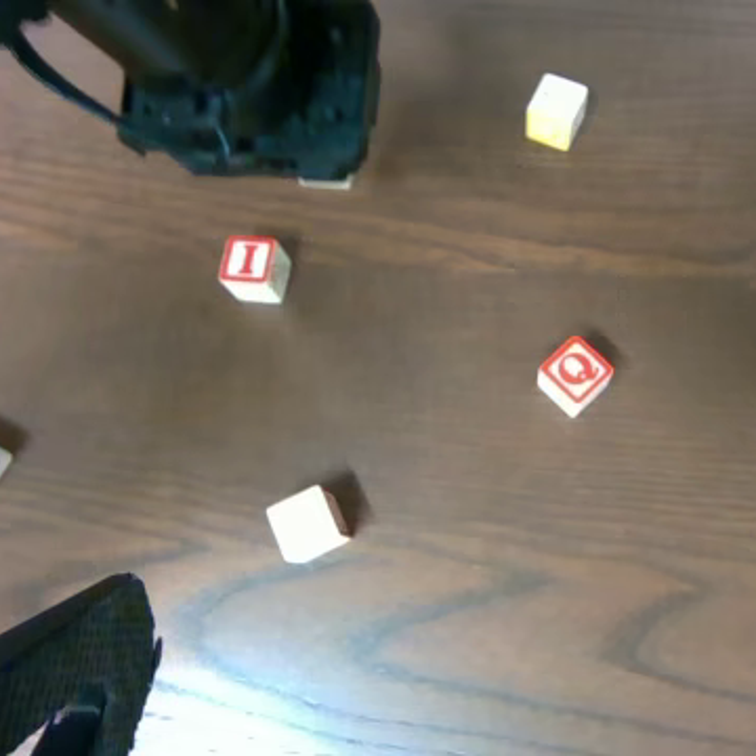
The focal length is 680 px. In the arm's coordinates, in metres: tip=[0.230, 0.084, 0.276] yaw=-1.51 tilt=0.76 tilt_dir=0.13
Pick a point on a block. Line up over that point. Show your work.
Block: pixel (576, 370)
Where the gripper would land: (511, 611)
Gap right in the picture: about 0.037 m
Gap up in the picture: about 0.125 m
Picture right, in the arm's axes = (cos(yaw), sin(yaw)) = (cos(-1.51), sin(-1.51)) = (0.061, -0.998)
Picture up, in the arm's axes = (-sin(yaw), cos(yaw)) = (0.998, 0.061)
Move = gap right * picture right + gap up * picture up = 0.037 * (0.061, -0.998) + 0.125 * (0.998, 0.061) = (0.127, -0.029) m
Goal = tip + move = (0.230, 0.084) + (0.127, -0.029) = (0.357, 0.055) m
Length of the move = sqrt(0.127^2 + (-0.029)^2) = 0.130 m
Lined up before moving (within 0.02 m)? 0.130 >= 0.02, so no
